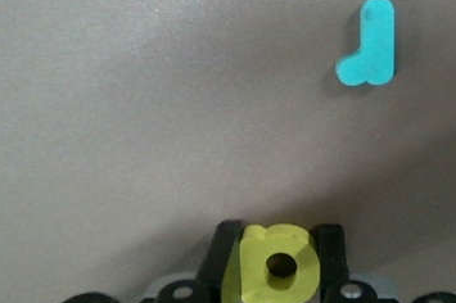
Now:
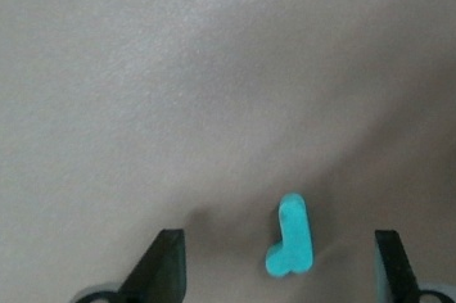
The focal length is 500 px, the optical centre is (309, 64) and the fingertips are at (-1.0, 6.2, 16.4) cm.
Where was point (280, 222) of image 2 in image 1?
[361, 24]
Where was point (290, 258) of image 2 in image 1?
[368, 68]
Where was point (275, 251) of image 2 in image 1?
[351, 57]
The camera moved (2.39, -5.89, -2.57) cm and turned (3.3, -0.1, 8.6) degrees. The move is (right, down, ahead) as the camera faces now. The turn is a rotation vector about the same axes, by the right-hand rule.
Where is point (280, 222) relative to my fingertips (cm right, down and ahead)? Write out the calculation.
Same point in image 1: (361, 24)
Lens distortion: small
Corrected for the turn = (361, 24) rotated by (-3.3, 0.1, -8.6) degrees = (357, 45)
Disparity in y = 45 - 222 = -177 px
Pixels from centre = 45 - 64 = -19 px
Depth = (focal length · move down - pixels from centre · move ahead) / disparity = (500 · (-5.89) - (-19) · (-2.57)) / (-177) = (-2945 - 48.83) / (-177) = -2993.83 / (-177) = 16.9 cm
Right of the camera = (x - centre x) · depth / focal length = (280 - 309) · 16.9 / 500 = -1.0 cm
Down from the camera = (y - centre y) · depth / focal length = (222 - 64) · 16.9 / 500 = 5.3 cm
Offset = (right, down, depth) - fingertips = (-1.0, 5.3, 16.9) - (-1.0, 6.2, 16.4) = (0.0, -0.9, 0.5) cm
Is that point where the fingertips would close? maybe
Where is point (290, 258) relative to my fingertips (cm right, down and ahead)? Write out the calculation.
Same point in image 1: (368, 68)
Lens distortion: small
Corrected for the turn = (368, 68) rotated by (-3.3, 0.1, -8.6) degrees = (371, 88)
Disparity in y = 88 - 258 = -170 px
Pixels from centre = 88 - 64 = 24 px
Depth = (focal length · move down - pixels from centre · move ahead) / disparity = (500 · (-5.89) - 24 · (-2.57)) / (-170) = (-2945 - (-61.68)) / (-170) = -2883.32 / (-170) = 17.0 cm
Right of the camera = (x - centre x) · depth / focal length = (290 - 309) · 17.0 / 500 = -0.6 cm
Down from the camera = (y - centre y) · depth / focal length = (258 - 64) · 17.0 / 500 = 6.6 cm
Offset = (right, down, depth) - fingertips = (-0.6, 6.6, 17.0) - (-1.0, 6.2, 16.4) = (0.4, 0.4, 0.6) cm
Is that point where the fingertips would close? yes
